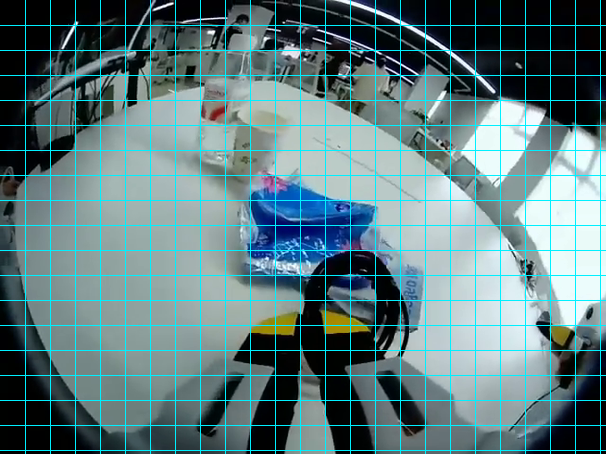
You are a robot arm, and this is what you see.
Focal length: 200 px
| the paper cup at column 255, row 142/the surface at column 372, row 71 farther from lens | the surface at column 372, row 71 |
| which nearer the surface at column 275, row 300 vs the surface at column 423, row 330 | the surface at column 275, row 300 |
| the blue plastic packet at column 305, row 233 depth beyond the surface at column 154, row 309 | 72 millimeters |
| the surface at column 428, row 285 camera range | 251 millimeters |
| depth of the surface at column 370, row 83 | 1997 millimeters |
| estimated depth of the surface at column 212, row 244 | 175 millimeters |
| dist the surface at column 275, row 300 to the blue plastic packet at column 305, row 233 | 67 millimeters |
